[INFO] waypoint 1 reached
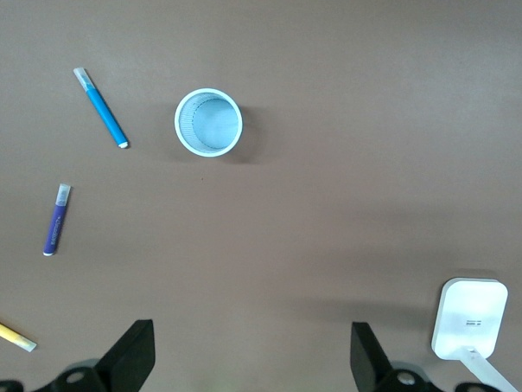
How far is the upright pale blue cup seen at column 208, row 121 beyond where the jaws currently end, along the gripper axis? Around 395 mm.
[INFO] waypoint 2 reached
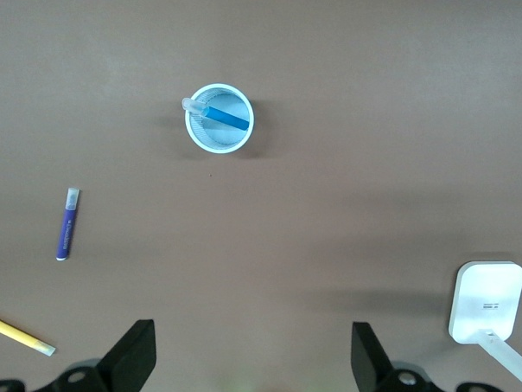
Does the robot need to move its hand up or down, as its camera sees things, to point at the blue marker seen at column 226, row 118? Up.
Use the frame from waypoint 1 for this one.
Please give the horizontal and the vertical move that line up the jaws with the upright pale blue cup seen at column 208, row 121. 98 mm left / 154 mm up.
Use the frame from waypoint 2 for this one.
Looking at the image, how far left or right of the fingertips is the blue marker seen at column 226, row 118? 61 mm left.
